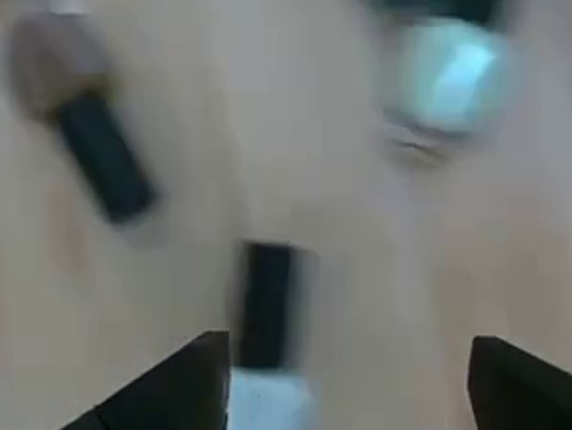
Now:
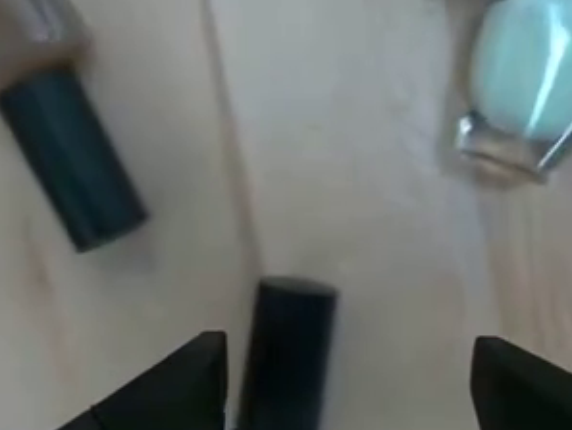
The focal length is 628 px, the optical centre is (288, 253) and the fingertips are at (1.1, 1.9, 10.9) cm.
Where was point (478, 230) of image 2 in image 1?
[409, 201]
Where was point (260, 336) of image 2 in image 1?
[251, 281]
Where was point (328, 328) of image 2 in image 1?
[299, 274]
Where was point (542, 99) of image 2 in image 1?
[438, 100]
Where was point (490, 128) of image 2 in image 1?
[408, 123]
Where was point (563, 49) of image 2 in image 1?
[450, 63]
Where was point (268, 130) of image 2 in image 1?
[250, 129]
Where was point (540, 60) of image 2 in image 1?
[434, 72]
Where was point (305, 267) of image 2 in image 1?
[281, 229]
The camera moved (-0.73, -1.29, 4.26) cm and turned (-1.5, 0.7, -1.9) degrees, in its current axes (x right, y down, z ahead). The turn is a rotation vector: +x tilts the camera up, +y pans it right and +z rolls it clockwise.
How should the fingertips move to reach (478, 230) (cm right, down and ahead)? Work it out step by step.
Same point in image 1: (409, 201)
Lens distortion: small
Without the rotation = (409, 201) rotated by (1.5, -0.7, 1.9) degrees = (403, 188)
Shift in x = 403 - 478 = -75 px
Pixels from centre = 403 - 288 = 115 px
Depth = (focal length · move right - pixels from centre · move ahead) / shift = (628 · (-0.73) - 115 · 4.26) / (-75) = (-458.44 - 489.9) / (-75) = -948.34 / (-75) = 12.6 cm
Right of the camera = (x - centre x) · depth / focal length = (478 - 288) · 12.6 / 628 = 3.8 cm
Down from the camera = (y - centre y) · depth / focal length = (230 - 253) · 12.6 / 628 = -0.5 cm
From the fingertips = (right, down, depth) - fingertips = (3.8, -0.5, 12.6) - (1.1, 1.9, 10.9) = (2.7, -2.4, 1.7) cm
Between the fingers? no
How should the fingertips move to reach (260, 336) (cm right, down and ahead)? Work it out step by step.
Same point in image 1: (251, 281)
Lens distortion: small
Without the rotation = (251, 281) rotated by (1.5, -0.7, 1.9) degrees = (243, 263)
Shift in y = 263 - 336 = -73 px
Pixels from centre = 263 - 253 = 10 px
Depth = (focal length · move down - pixels from centre · move ahead) / shift = (628 · (-1.29) - 10 · 4.26) / (-73) = (-810.12 - 42.6) / (-73) = -852.72 / (-73) = 11.7 cm
Right of the camera = (x - centre x) · depth / focal length = (260 - 288) · 11.7 / 628 = -0.5 cm
Down from the camera = (y - centre y) · depth / focal length = (336 - 253) · 11.7 / 628 = 1.5 cm
From the fingertips = (right, down, depth) - fingertips = (-0.5, 1.5, 11.7) - (1.1, 1.9, 10.9) = (-1.6, -0.4, 0.8) cm
Between the fingers? maybe
